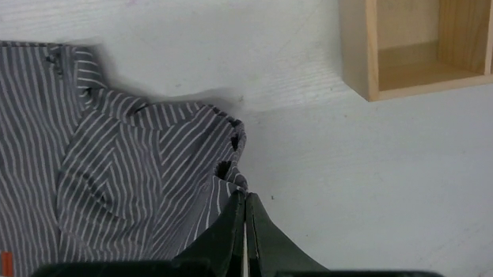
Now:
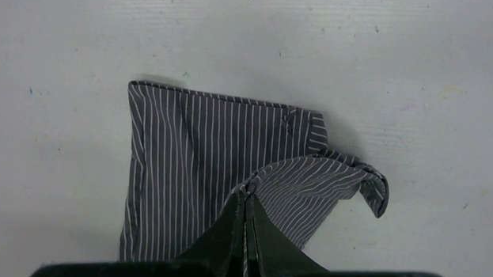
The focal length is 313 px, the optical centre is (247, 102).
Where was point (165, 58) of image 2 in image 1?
out of view
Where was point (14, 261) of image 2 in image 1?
out of view
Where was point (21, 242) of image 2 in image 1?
out of view
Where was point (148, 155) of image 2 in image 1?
out of view
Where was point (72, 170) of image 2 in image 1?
out of view
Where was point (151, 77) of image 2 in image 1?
out of view
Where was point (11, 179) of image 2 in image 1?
out of view
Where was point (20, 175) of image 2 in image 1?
out of view
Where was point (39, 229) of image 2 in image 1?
out of view
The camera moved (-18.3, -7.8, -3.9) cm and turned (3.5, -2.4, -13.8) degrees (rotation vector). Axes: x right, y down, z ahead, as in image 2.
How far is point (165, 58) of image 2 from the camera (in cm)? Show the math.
In image 1: out of view, so can't triangulate
Estimated depth ~ 28.7 cm
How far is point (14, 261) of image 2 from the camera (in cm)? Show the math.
In image 1: out of view, so can't triangulate
Estimated depth ~ 41.9 cm
